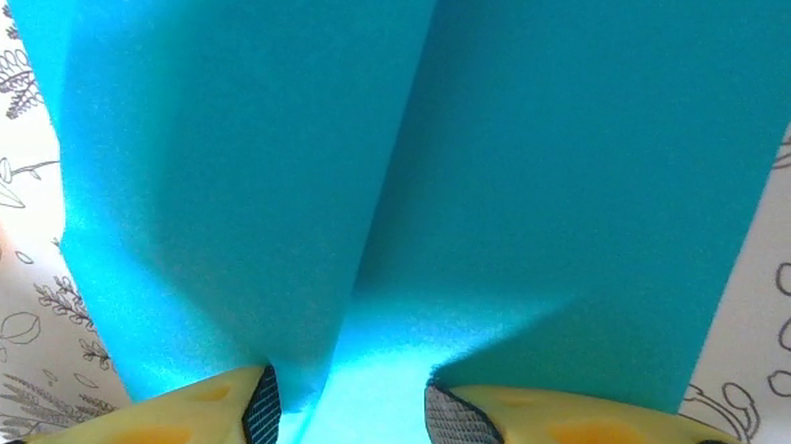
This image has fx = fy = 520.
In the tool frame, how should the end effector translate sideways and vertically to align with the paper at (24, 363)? 3.6 inches left, 1.1 inches down
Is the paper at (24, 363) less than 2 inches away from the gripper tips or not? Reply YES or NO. NO
